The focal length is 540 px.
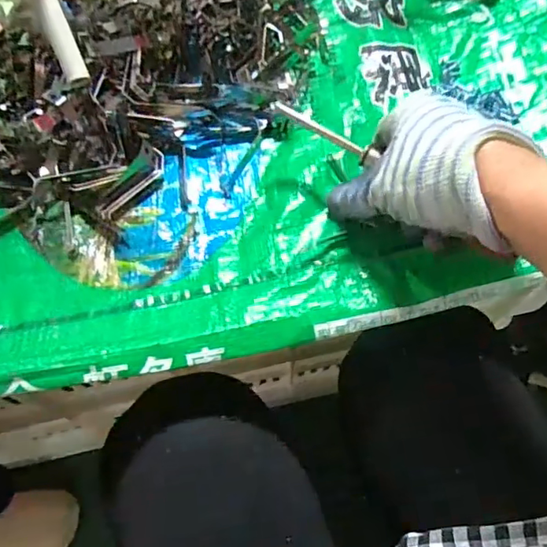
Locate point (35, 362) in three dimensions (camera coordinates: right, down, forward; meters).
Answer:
(-0.133, 0.050, 0.300)

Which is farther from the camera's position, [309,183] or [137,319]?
[309,183]

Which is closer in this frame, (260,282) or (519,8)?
(260,282)

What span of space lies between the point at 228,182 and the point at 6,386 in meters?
0.184

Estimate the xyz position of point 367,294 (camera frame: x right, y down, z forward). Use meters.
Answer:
(0.057, 0.013, 0.328)

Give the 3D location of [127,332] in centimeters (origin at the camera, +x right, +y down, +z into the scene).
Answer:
(-8.6, 3.5, 31.6)

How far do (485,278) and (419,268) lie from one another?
3.9 centimetres

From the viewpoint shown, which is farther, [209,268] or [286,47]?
[286,47]

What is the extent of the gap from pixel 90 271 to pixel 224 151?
0.400ft

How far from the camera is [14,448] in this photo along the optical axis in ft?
2.033

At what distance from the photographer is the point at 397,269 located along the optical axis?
339 mm

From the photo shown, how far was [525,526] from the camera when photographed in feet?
1.046

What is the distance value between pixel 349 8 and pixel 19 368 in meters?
0.347

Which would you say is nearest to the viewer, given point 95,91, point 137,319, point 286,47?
point 137,319

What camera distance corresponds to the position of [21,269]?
348 mm

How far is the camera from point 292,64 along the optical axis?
0.400 metres

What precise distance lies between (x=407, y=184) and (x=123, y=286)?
0.182 meters

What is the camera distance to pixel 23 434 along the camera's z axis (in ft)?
2.064

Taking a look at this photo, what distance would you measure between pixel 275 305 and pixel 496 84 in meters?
0.232

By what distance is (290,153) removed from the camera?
1.222ft

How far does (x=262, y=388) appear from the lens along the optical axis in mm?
411

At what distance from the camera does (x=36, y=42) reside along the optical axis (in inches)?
15.02

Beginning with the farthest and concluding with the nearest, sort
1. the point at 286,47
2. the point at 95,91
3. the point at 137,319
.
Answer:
the point at 286,47 → the point at 95,91 → the point at 137,319
